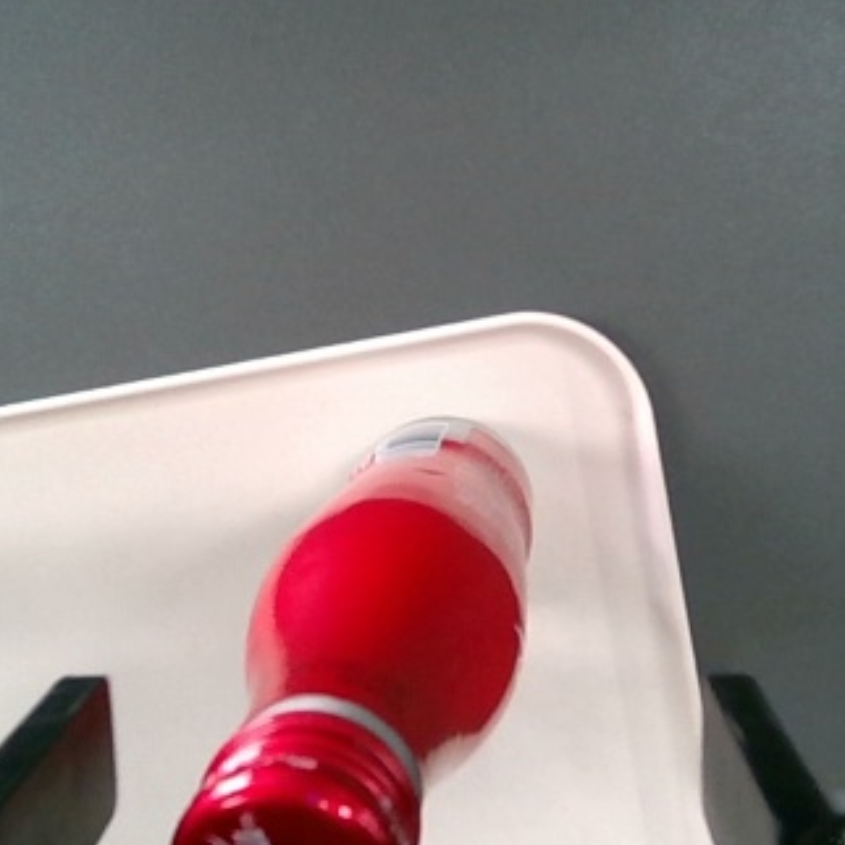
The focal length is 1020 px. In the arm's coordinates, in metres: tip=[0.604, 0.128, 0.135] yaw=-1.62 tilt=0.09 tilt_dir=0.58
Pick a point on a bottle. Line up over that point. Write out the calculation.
Bottle: at (373, 688)
Where the gripper would land: (397, 694)
Error right in the picture ≈ -0.002 m
Error up in the picture ≈ 0.005 m
Picture right, in the arm's axes = (cos(yaw), sin(yaw)) = (cos(-1.62), sin(-1.62)) = (-0.049, -0.999)
Picture up, in the arm's axes = (-sin(yaw), cos(yaw)) = (0.999, -0.049)
Move = error right × picture right + error up × picture up = -0.002 × (-0.049, -0.999) + 0.005 × (0.999, -0.049) = (0.005, 0.002) m
Target = tip + move = (0.604, 0.128) + (0.005, 0.002) = (0.609, 0.130) m
Length of the move = √(0.005² + 0.002²) = 0.005 m
Lined up before the move (within 0.02 m)? 0.005 < 0.02, so yes
